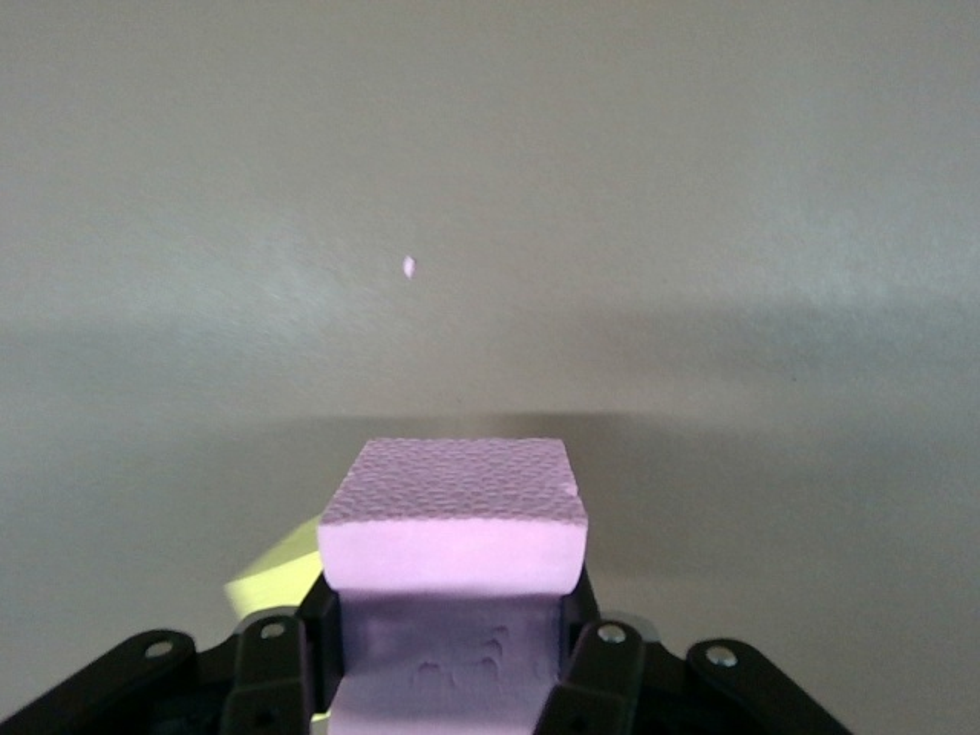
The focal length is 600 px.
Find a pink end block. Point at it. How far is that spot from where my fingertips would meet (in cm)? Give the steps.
Where the fingertips would meet: pixel (457, 598), depth: about 16.4 cm
Pink end block: pixel (454, 536), depth: about 12.8 cm
Forward = object depth - fingertip depth = 12.8 - 16.4 = -3.6 cm
Right of the fingertips: about 0.2 cm
Down from the fingertips: about -2.7 cm
Total distance = sqrt(forward^2 + right^2 + down^2) = sqrt((-3.6)^2 + 0.2^2 + (-2.7)^2) = 4.5 cm
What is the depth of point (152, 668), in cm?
10.1
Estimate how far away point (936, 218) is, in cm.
24.8
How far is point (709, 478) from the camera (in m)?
0.264
